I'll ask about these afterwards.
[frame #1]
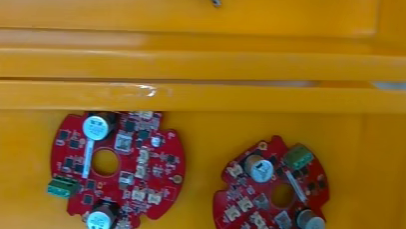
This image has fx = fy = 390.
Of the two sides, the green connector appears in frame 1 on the left.
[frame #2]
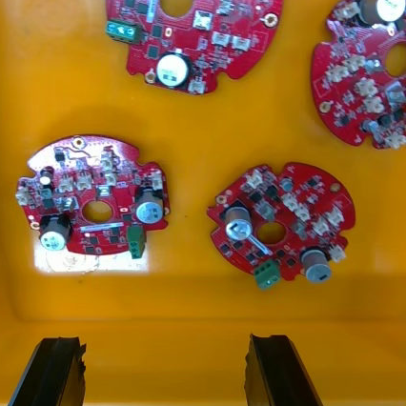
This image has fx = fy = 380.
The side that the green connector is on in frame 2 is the right.
